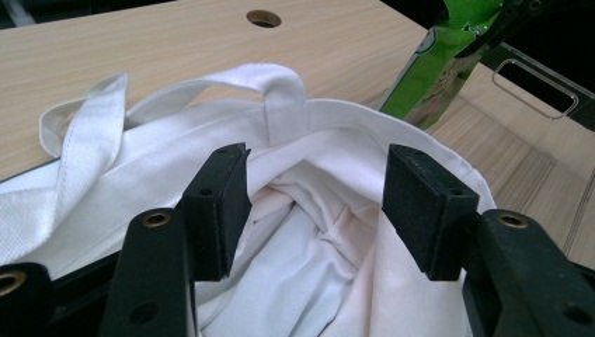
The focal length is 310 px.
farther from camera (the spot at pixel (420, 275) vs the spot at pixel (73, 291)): the spot at pixel (420, 275)
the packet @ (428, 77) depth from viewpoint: 0.18 m
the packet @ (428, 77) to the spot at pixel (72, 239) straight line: 0.20 m
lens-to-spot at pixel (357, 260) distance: 0.22 m
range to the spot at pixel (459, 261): 0.08 m
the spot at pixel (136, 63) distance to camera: 0.32 m
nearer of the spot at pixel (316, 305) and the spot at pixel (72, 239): the spot at pixel (72, 239)
